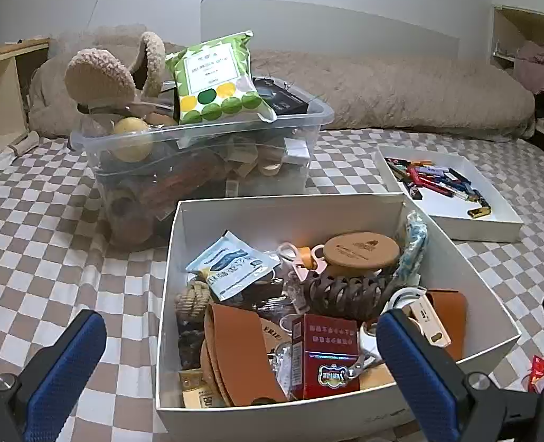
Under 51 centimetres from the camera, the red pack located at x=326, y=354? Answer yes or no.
yes
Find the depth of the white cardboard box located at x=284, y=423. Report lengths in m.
0.192 metres
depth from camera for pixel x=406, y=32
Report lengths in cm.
112.1 centimetres
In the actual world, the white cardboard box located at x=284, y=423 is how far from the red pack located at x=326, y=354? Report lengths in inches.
2.6 inches
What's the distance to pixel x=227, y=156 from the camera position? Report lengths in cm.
44.2 centimetres
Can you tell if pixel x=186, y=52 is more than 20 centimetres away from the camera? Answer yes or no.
yes
